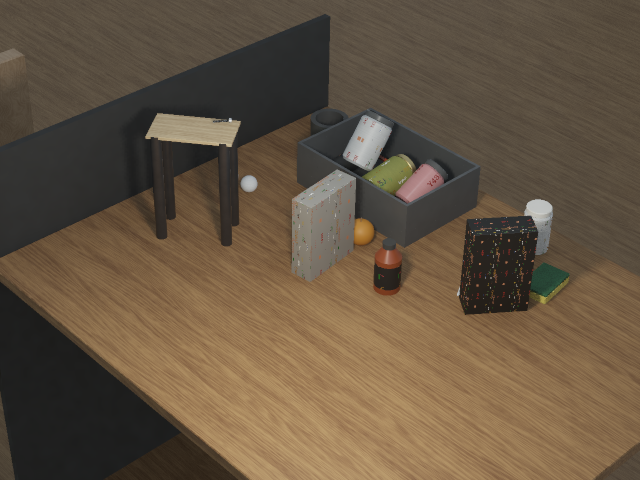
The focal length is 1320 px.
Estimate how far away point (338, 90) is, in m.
5.574
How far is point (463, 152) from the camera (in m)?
5.191
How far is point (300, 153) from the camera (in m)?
3.311
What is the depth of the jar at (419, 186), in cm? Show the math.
Actual size ≈ 12.4 cm
Edge pixels: (405, 201), (440, 166)
Apparent size = √((440 − 405)² + (201 − 166)²) = 49 px
Distance from the camera = focal length × actual size ÷ apparent size = 1320 × 12.4 ÷ 49 = 334.0 cm
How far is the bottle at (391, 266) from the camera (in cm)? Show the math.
Actual size ≈ 6.1 cm
Edge pixels: (374, 266), (401, 267)
Apparent size = √((401 − 374)² + (267 − 266)²) = 27 px
Distance from the camera = focal length × actual size ÷ apparent size = 1320 × 6.1 ÷ 27 = 298.2 cm
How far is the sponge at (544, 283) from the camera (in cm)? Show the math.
Actual size ≈ 6.6 cm
Edge pixels: (532, 278), (559, 289)
Apparent size = √((559 − 532)² + (289 − 278)²) = 29 px
Distance from the camera = focal length × actual size ÷ apparent size = 1320 × 6.6 ÷ 29 = 300.4 cm
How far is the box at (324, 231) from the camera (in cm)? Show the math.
Actual size ≈ 22.1 cm
Edge pixels: (324, 178), (324, 271)
Apparent size = 271 − 178 = 93 px
Distance from the camera = focal length × actual size ÷ apparent size = 1320 × 22.1 ÷ 93 = 313.7 cm
